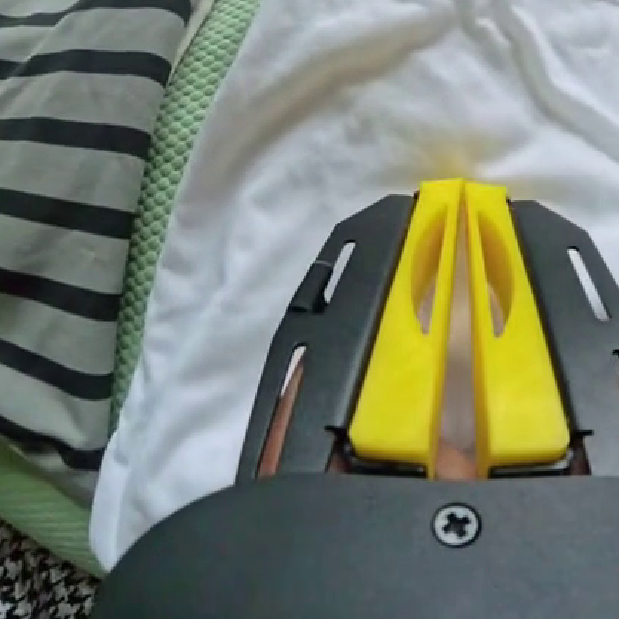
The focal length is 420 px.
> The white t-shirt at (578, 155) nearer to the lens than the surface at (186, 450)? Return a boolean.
True
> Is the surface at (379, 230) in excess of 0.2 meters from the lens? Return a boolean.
False
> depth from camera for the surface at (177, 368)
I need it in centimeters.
17.8 centimeters
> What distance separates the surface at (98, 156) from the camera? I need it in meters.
0.170 meters
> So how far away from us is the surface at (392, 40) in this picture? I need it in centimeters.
15.1 centimeters
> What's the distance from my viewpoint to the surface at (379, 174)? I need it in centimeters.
15.5 centimeters
